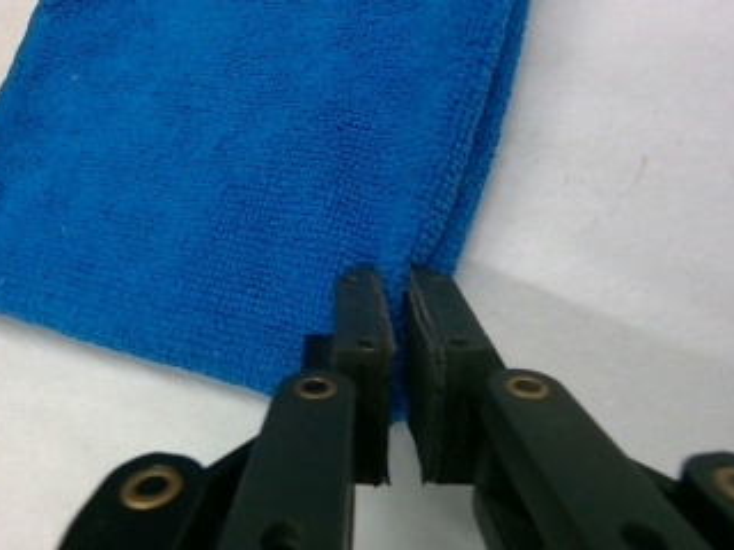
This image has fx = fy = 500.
**Question:** Which sits further from the lens, point (471, 519) or point (402, 63)?
**Answer:** point (402, 63)

**Question:** Range to the cloth at (205, 173)? [meters] Digits only.
**Answer:** 0.138

**Question:** Find the distance between point (703, 365) and the cloth at (205, 173). [meters] Digits only.
**Answer:** 0.126

**Question:** Estimate how far from the lens point (262, 257) is. [meters] Digits only.
**Answer:** 0.116

**Question:** Estimate the distance from the camera to point (661, 104). [meters] Digits only.
**Answer:** 0.123

**Question:** What's the camera's distance to point (551, 475)? [meters] Digits only.
**Answer:** 0.053

